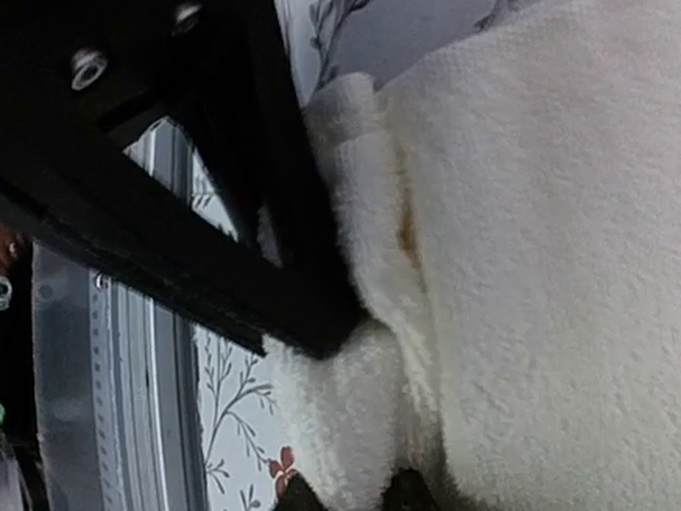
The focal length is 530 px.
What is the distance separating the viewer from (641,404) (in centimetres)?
6.7

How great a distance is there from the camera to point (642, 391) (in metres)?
0.067

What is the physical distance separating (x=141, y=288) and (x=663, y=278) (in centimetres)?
8.8

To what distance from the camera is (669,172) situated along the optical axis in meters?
0.065

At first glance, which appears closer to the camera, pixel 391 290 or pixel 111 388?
pixel 391 290

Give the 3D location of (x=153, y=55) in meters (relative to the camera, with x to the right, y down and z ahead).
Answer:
(-0.033, -0.034, 0.084)

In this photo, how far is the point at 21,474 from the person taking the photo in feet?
2.327

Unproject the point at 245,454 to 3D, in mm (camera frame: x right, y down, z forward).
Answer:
(-31, 65, 163)

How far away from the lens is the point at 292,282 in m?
0.089

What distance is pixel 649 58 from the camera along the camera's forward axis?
67 millimetres

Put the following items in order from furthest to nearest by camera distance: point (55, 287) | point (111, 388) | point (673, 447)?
point (55, 287) > point (111, 388) > point (673, 447)

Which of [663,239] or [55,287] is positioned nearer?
[663,239]

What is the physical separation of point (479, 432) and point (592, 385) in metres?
0.021

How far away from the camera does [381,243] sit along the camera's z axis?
90 mm

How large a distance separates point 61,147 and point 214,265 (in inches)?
1.17

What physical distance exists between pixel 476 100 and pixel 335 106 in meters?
0.027

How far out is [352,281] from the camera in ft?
0.307

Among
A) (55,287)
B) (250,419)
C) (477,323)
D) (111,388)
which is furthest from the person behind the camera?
(55,287)

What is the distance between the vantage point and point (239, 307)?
0.086 metres

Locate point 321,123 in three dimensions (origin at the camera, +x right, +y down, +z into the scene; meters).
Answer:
(-0.004, -0.025, 0.099)

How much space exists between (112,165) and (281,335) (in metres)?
0.039

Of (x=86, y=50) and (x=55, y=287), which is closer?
(x=86, y=50)

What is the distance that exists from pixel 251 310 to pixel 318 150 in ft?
0.109
